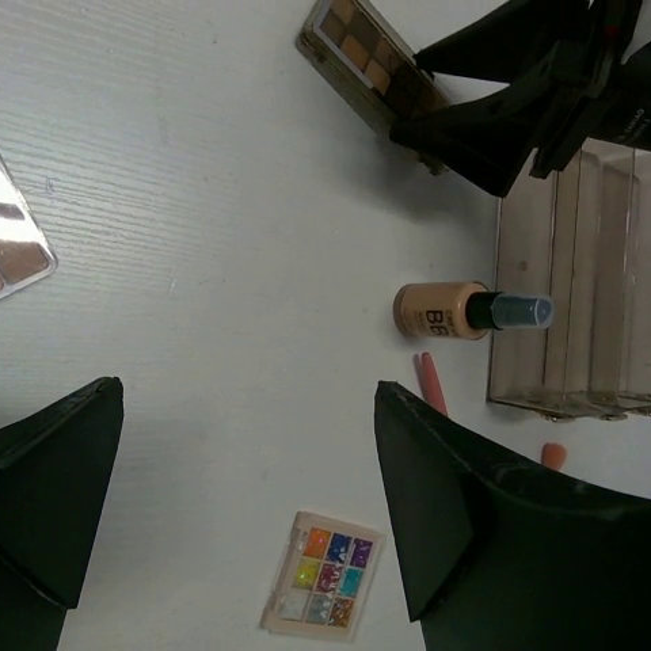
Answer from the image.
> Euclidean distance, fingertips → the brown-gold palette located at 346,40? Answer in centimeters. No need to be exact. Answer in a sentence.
Distance from the claw tips to the brown-gold palette located at 346,40 is estimated at 25 centimeters.
